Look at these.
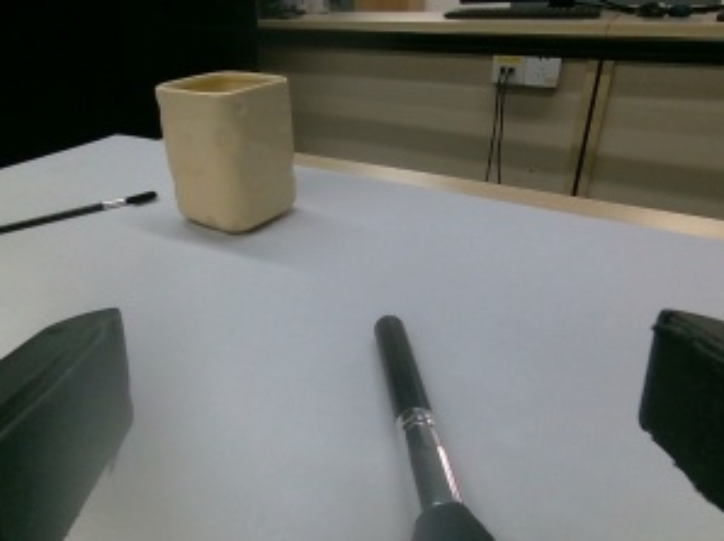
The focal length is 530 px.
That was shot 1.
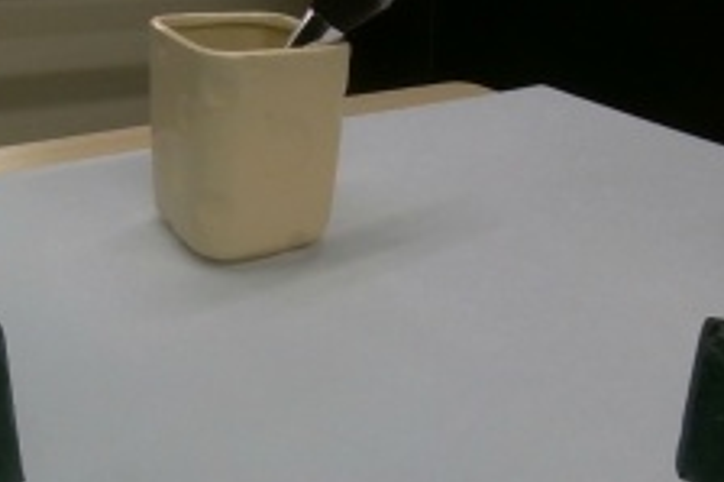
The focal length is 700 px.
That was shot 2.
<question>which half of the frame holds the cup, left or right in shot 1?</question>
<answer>left</answer>
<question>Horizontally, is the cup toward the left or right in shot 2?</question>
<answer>left</answer>
